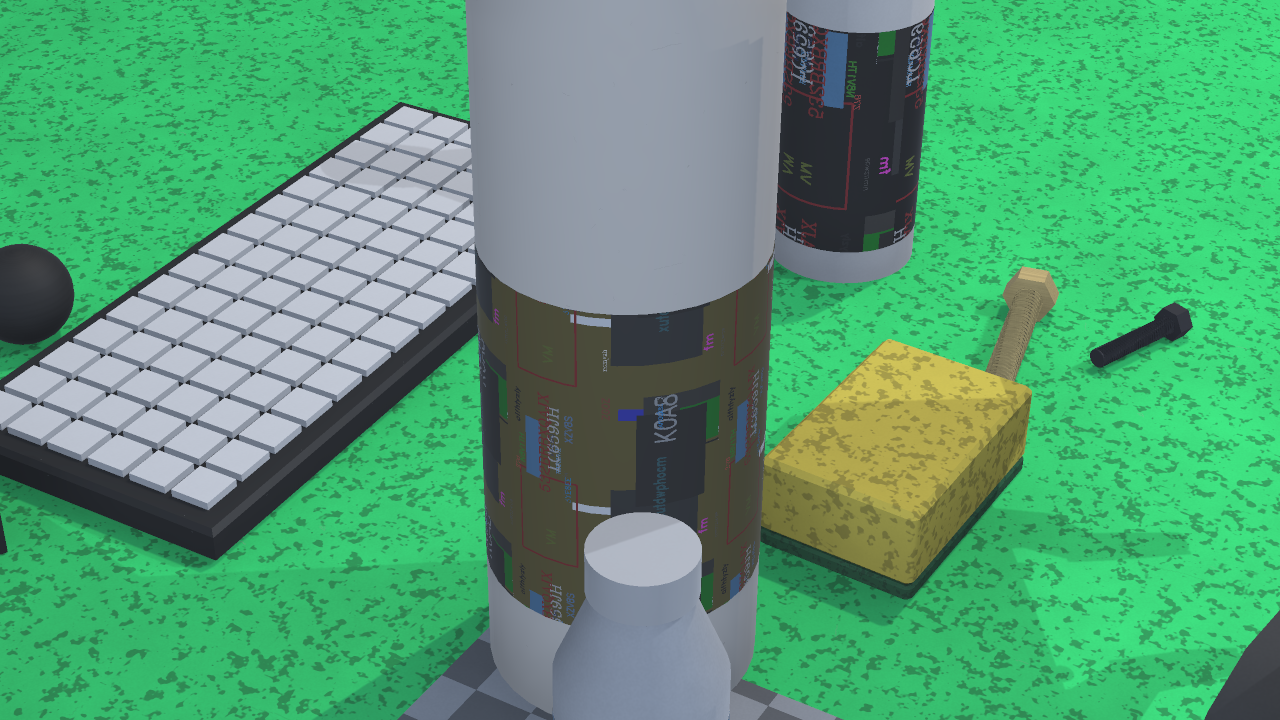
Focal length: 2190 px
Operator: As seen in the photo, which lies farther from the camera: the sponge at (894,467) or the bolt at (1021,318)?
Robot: the bolt
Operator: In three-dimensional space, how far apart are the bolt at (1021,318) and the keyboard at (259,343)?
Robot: 29.9 cm
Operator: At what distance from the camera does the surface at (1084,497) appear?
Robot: 79.4 cm
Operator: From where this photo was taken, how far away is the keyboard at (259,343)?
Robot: 84.3 cm
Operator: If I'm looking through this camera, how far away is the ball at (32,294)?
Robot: 84.7 cm
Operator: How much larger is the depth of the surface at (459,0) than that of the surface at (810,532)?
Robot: 39.2 cm
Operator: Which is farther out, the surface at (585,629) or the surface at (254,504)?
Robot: the surface at (254,504)
